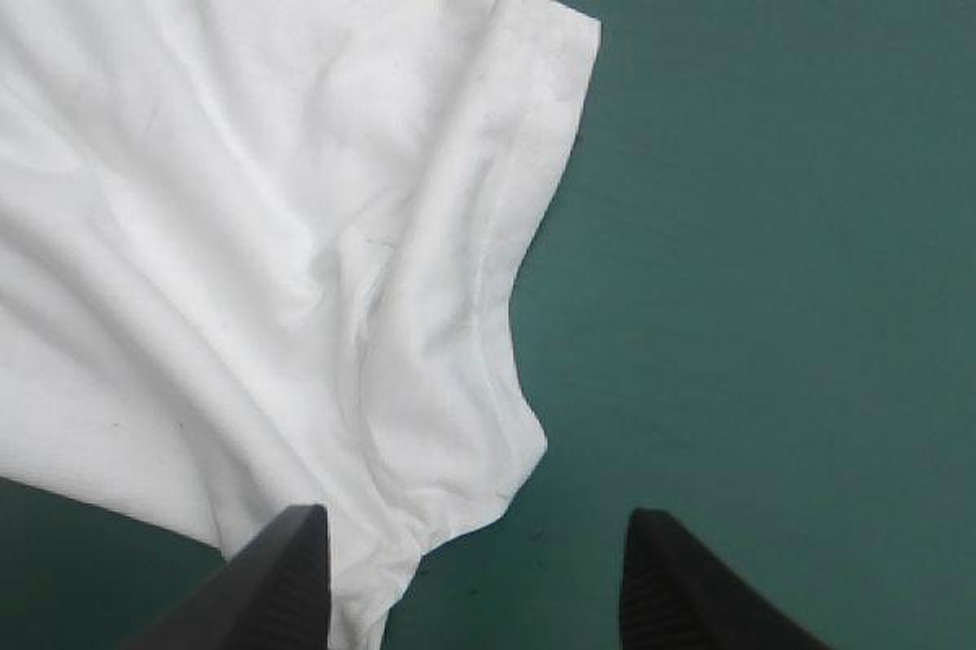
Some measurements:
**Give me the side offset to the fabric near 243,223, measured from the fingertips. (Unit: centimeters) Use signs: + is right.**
-8.8

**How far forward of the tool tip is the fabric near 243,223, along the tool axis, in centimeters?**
20.6

